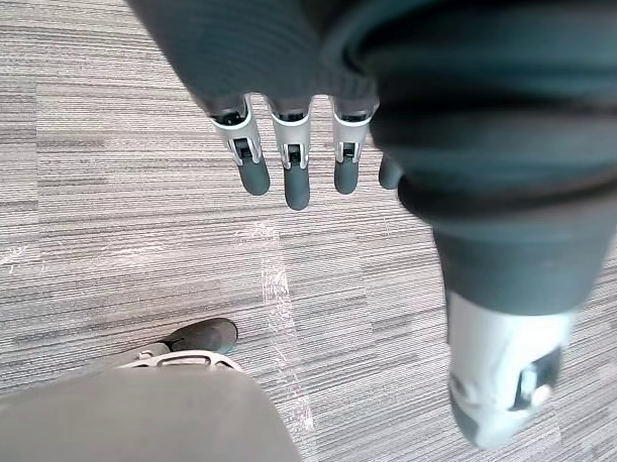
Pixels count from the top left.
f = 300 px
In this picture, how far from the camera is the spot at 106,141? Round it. 52 cm
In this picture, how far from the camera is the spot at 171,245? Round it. 52 cm
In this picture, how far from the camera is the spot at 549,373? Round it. 7 cm
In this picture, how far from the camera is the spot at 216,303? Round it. 53 cm
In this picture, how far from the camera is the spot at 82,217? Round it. 49 cm
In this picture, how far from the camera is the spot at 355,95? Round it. 9 cm
